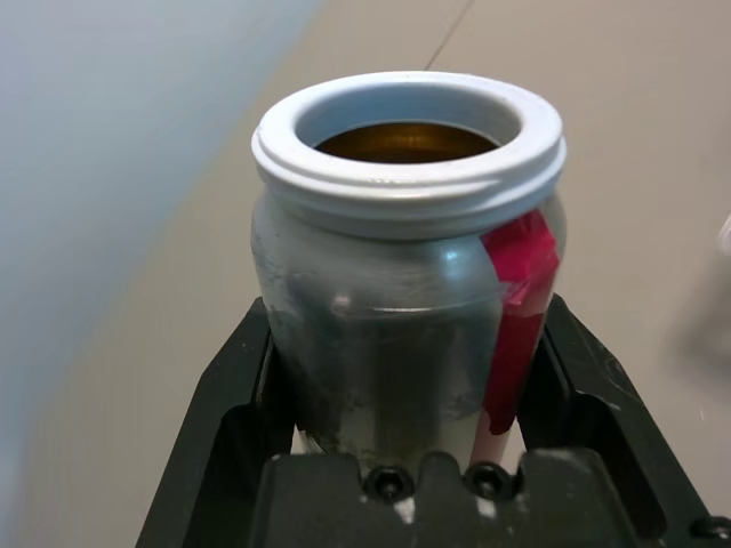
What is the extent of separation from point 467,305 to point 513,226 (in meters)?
0.014

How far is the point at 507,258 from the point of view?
66mm

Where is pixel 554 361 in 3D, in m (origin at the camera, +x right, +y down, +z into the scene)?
(0.034, 0.016, 0.083)

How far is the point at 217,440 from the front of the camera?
7.2 centimetres

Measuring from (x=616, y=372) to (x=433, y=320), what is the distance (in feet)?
0.125

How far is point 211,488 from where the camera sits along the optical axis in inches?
2.69

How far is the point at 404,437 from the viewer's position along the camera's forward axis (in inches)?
3.20

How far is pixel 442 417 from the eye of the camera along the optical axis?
79 millimetres

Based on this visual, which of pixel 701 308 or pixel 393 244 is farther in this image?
pixel 701 308

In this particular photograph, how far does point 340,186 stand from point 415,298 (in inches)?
0.74

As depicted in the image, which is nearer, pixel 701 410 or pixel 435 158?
pixel 435 158

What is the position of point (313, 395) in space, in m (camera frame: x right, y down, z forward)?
(-0.010, 0.022, 0.083)

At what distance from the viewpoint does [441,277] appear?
6.4cm

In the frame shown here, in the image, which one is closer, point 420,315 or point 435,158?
point 420,315

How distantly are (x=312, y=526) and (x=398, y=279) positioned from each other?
0.034m

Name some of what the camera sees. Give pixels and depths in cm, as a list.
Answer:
- uncapped bottle (404, 274): 6.4 cm

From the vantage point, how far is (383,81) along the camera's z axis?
3.48 inches

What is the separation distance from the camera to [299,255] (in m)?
0.068
